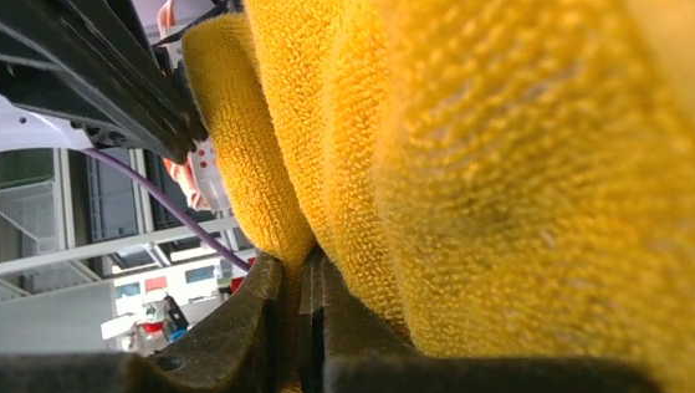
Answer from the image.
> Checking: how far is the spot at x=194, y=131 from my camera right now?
Somewhere near 14.3 cm.
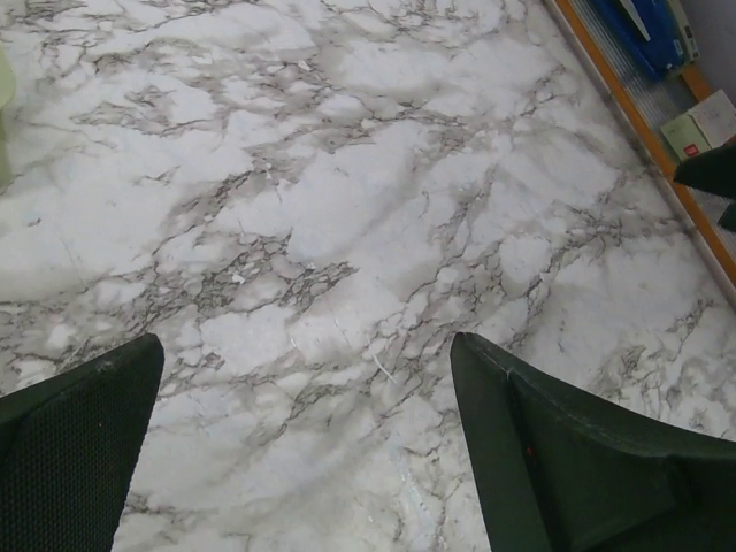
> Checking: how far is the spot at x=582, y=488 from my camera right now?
Somewhere near 7.8 cm.
